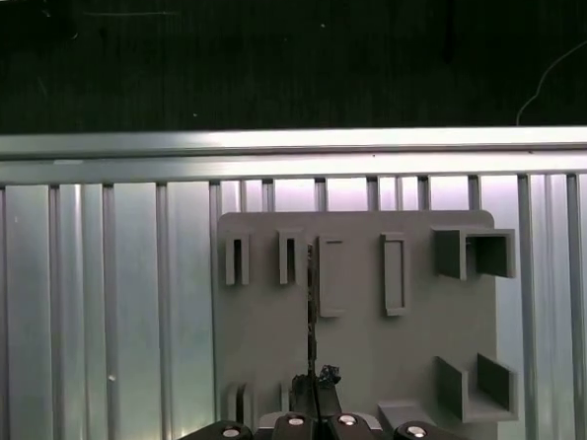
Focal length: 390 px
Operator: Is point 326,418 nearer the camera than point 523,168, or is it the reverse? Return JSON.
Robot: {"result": "point 326,418"}
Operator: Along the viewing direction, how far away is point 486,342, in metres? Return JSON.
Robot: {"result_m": 0.291}
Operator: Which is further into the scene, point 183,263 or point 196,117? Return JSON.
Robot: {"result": "point 196,117"}
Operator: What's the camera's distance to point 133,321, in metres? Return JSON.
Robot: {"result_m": 0.283}
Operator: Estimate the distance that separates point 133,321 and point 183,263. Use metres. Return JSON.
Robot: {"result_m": 0.056}
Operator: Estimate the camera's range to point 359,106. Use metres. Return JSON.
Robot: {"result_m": 1.100}
